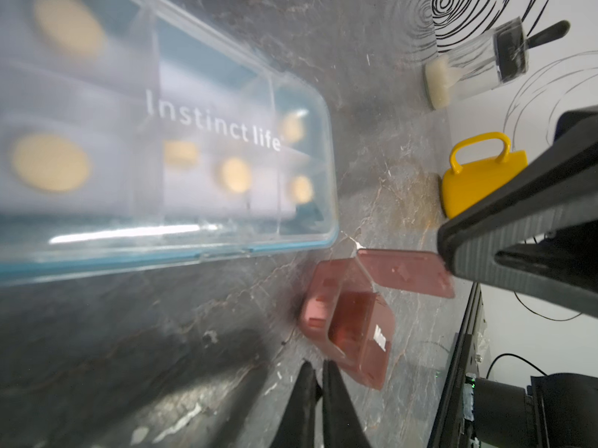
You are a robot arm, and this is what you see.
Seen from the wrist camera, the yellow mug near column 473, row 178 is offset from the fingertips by 205mm right.
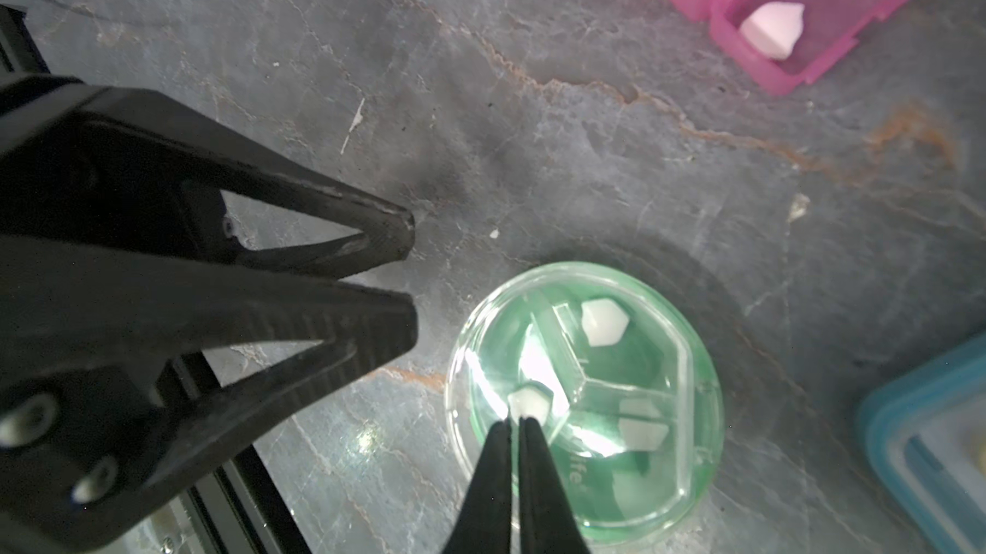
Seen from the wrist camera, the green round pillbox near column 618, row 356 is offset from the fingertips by 29mm right.
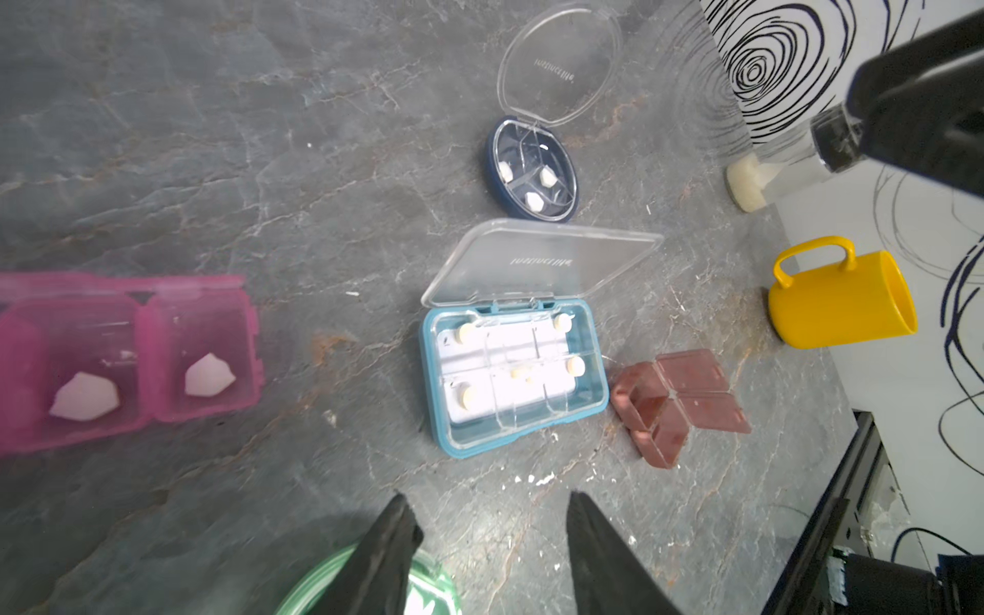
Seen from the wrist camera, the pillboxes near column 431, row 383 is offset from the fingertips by 25mm left.
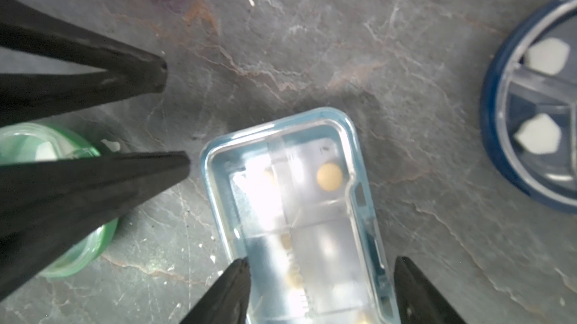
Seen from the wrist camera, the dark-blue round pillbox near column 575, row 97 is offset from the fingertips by 95mm right.
